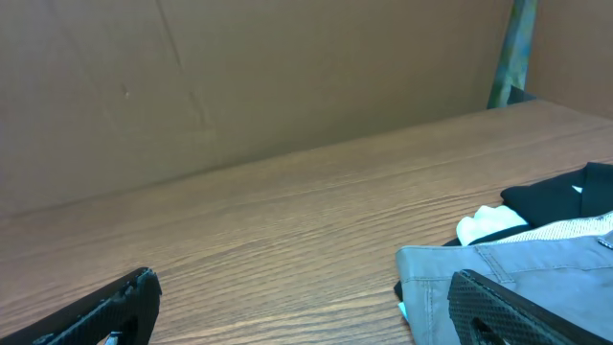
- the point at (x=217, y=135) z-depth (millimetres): 600
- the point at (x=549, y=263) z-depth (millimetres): 263
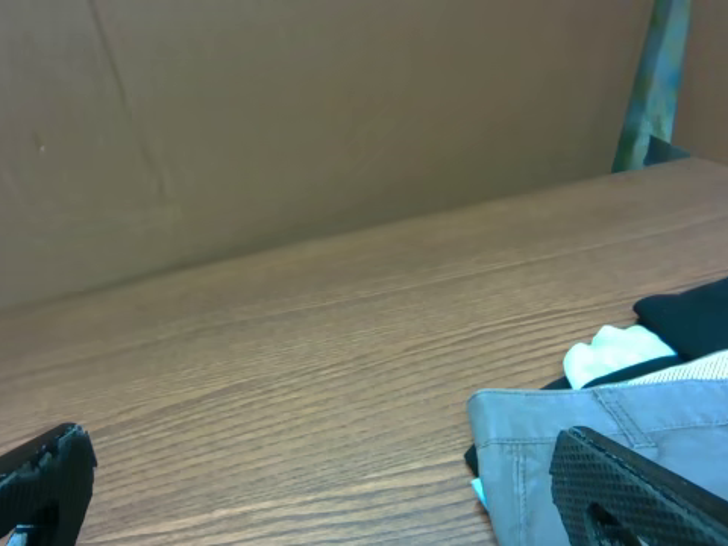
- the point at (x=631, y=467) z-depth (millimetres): 77
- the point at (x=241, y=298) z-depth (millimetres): 527
